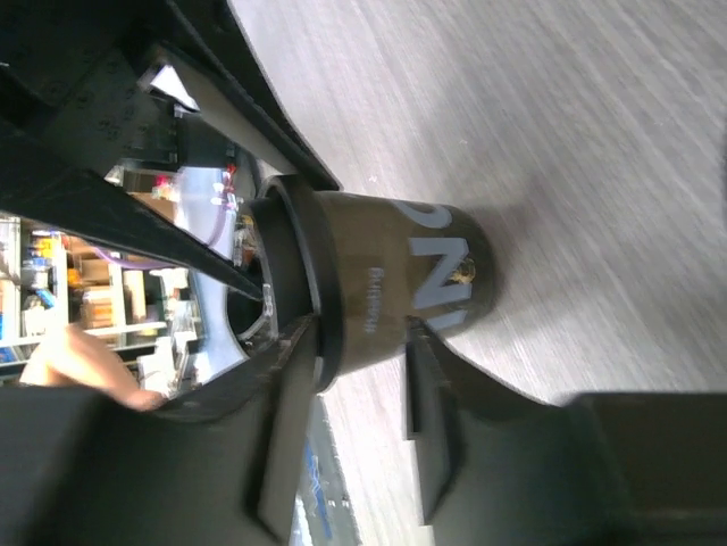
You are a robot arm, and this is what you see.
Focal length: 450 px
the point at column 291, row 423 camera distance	4.1 inches
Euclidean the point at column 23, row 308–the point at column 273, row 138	167.7 inches
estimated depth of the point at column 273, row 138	6.3 inches
